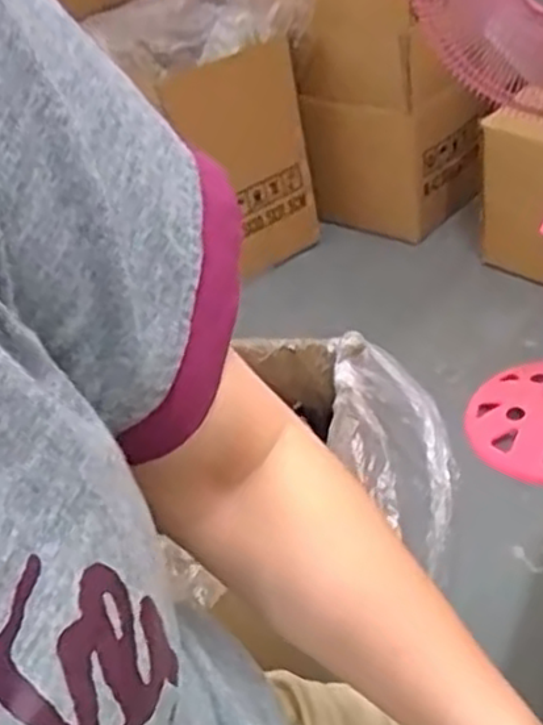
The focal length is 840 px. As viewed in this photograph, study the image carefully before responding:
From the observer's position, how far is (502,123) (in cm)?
162.2

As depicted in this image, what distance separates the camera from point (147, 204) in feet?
0.869

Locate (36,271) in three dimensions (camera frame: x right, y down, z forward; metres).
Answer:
(-0.058, -0.021, 0.230)

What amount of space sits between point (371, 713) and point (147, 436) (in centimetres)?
24.9

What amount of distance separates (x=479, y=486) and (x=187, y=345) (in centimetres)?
112.3

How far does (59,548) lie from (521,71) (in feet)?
3.113

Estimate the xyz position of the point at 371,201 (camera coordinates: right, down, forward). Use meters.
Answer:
(0.227, -0.344, 1.919)

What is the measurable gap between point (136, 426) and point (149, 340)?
0.098 feet

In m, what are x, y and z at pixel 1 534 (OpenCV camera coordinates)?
(-0.057, 0.038, 0.188)

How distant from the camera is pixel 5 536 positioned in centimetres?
18.9

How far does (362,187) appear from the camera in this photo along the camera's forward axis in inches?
75.06

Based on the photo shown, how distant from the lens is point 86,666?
0.197 m

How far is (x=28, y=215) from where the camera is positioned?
0.223m

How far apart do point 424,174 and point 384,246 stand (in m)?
0.187

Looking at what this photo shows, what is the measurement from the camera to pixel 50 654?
19.0 centimetres

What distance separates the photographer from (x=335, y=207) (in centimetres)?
197.3

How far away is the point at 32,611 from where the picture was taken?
190 mm

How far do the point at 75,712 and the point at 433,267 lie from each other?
5.685 feet
